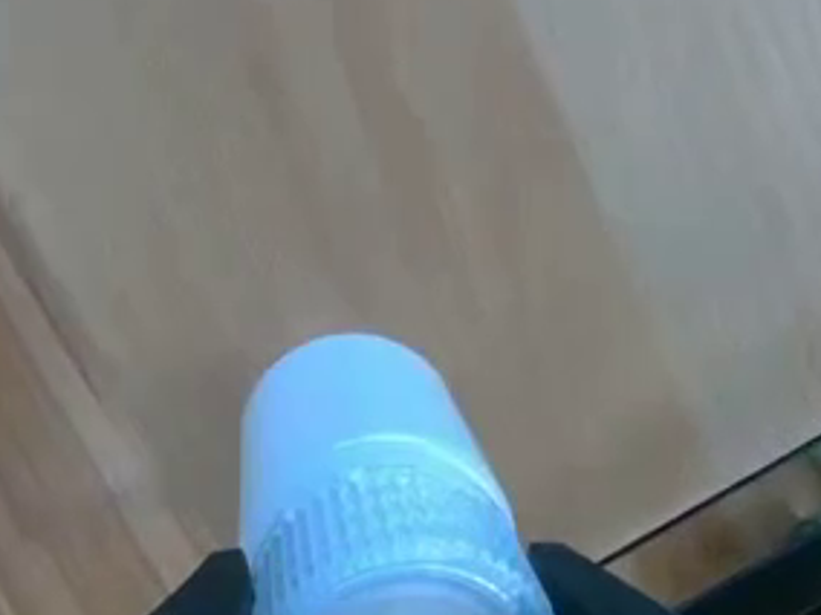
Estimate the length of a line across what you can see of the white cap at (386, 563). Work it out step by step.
Actual size: about 2.6 cm
Endpoints: (255, 573), (520, 553)
Apparent size = sqrt((520 - 255)^2 + (573 - 553)^2) = 266 px
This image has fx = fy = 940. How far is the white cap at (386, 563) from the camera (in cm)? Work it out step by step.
Distance = focal length * actual size / apparent size = 940 * 2.6 / 266 = 9.2 cm
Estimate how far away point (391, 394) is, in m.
0.122
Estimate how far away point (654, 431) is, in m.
0.161
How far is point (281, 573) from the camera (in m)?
0.093
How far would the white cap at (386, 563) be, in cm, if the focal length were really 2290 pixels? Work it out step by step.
Distance = focal length * actual size / apparent size = 2290 * 2.6 / 266 = 22.4 cm
